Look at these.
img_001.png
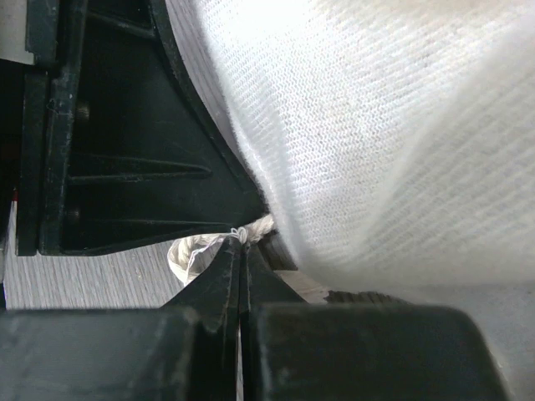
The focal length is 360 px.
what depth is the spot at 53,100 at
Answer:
7.6 centimeters.
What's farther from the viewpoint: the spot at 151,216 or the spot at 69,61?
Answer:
The spot at 151,216.
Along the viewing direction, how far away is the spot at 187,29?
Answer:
19.8 centimeters.
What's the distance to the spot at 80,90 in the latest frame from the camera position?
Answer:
8.7 centimeters.
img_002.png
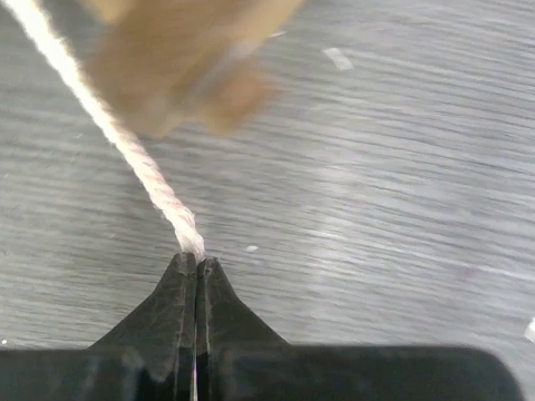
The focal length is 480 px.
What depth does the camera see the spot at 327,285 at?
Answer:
17.5 centimeters.
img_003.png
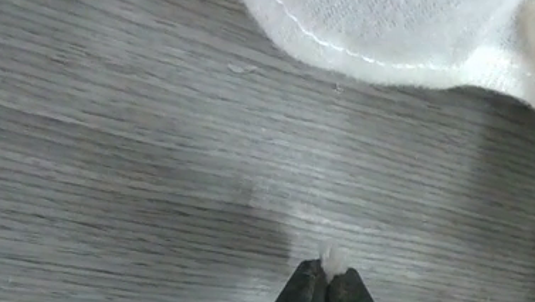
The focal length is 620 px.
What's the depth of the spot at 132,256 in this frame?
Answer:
14.9 centimeters.
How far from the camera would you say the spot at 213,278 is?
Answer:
15.7 centimeters.
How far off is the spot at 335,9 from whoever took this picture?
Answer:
8.5 centimeters.
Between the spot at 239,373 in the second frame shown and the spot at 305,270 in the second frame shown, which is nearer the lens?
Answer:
The spot at 239,373 in the second frame shown.
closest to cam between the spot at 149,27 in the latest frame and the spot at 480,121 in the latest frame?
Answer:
The spot at 149,27 in the latest frame.
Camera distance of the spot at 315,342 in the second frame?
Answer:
17.7 centimeters.
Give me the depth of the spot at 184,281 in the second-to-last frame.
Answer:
11.8 centimeters.
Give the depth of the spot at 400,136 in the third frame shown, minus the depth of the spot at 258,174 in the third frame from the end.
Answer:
9.0 centimeters.
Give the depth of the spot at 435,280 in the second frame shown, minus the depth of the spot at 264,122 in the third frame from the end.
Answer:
10.7 centimeters.
